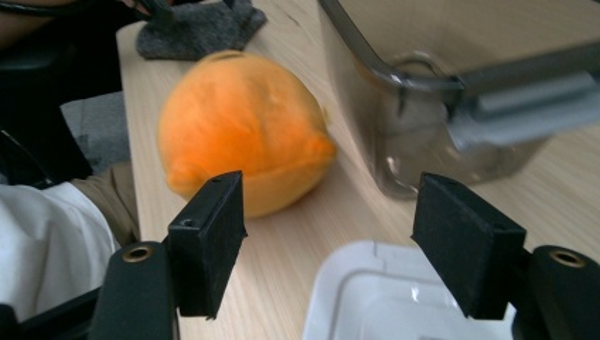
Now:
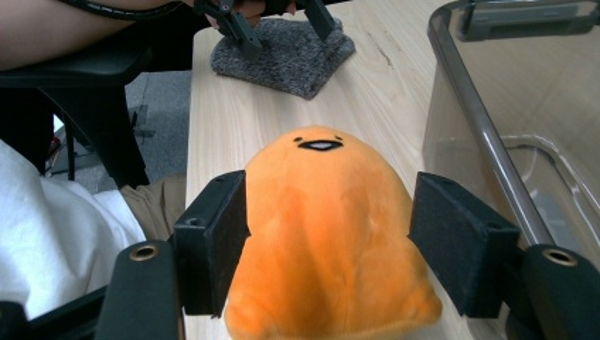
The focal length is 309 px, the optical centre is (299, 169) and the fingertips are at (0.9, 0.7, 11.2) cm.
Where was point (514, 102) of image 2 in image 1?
[392, 30]
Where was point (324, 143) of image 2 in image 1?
[231, 56]
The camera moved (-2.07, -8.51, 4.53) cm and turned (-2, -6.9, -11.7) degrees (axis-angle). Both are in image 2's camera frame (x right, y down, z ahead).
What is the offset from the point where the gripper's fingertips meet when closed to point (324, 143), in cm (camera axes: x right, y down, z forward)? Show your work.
Same point in image 1: (231, 56)
Lens distortion: small
Without the rotation = (231, 56) rotated by (2, 6.9, 11.7) degrees = (293, 38)
Shift in y = 38 - 143 = -105 px
Pixels from centre = 38 - 169 = -131 px
Depth = (focal length * move down - pixels from centre * move ahead) / shift = (309 * (-8.51) - (-131) * 4.53) / (-105) = (-2629.59 - (-593.43)) / (-105) = -2036.16 / (-105) = 19.4 cm
Right of the camera = (x - centre x) * depth / focal length = (324 - 299) * 19.4 / 309 = 1.6 cm
Down from the camera = (y - centre y) * depth / focal length = (143 - 169) * 19.4 / 309 = -1.6 cm
Offset = (right, down, depth) - fingertips = (1.6, -1.6, 19.4) - (0.9, 0.7, 11.2) = (0.7, -2.3, 8.2) cm
Between the fingers? no
